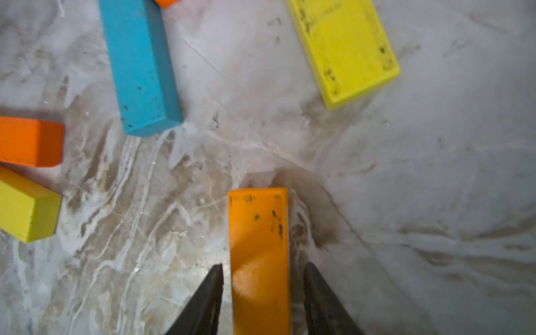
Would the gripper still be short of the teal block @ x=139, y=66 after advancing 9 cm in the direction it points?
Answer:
no
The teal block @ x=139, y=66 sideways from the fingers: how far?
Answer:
I'd say 68 mm left.
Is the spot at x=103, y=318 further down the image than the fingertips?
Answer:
Yes.
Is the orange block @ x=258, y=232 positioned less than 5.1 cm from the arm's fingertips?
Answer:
yes
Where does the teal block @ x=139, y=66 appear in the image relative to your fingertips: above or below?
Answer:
In the image, the teal block @ x=139, y=66 is above the fingertips.
